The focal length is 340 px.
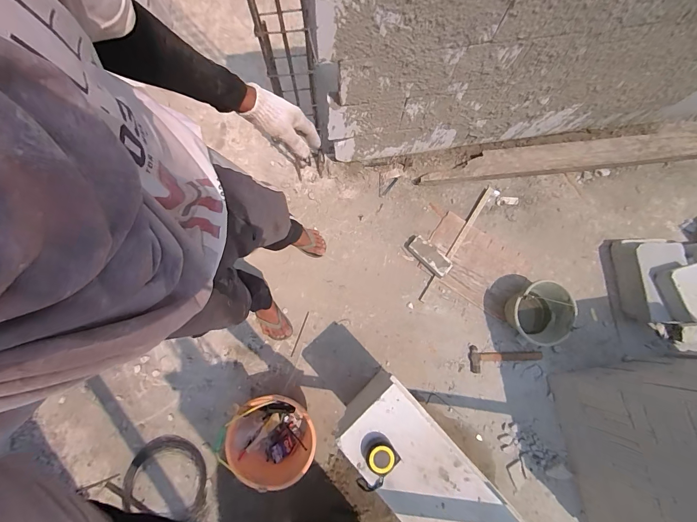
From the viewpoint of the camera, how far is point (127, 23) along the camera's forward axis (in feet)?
1.11

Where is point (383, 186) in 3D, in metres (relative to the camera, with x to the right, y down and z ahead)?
(0.160, -0.343, 1.551)

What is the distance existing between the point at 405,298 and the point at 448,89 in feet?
2.64

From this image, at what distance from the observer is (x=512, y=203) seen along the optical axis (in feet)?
5.01

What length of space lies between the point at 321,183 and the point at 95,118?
136.4 cm

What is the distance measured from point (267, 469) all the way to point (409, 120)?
4.496 ft

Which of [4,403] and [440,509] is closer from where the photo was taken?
[4,403]

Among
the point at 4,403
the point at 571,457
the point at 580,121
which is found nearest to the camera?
the point at 4,403

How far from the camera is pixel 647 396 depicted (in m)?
0.93

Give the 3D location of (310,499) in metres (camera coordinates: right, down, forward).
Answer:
(-0.145, 0.899, 1.272)

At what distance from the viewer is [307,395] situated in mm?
1345

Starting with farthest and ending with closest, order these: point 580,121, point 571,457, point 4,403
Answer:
point 580,121 > point 571,457 > point 4,403

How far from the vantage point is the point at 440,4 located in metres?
0.85

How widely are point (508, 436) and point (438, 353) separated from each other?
1.276 feet

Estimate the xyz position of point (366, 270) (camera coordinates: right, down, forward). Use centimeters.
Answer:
(7.7, 4.3, 147.3)

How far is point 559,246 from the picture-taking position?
1.47 metres

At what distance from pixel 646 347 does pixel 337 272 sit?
4.133 feet

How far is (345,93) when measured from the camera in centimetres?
111.8

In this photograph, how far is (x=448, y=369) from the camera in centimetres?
136.5

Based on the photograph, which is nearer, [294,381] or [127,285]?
[127,285]

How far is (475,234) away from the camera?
1.48 m

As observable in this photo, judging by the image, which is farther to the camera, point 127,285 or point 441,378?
point 441,378

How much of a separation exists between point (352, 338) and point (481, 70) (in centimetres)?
107.1
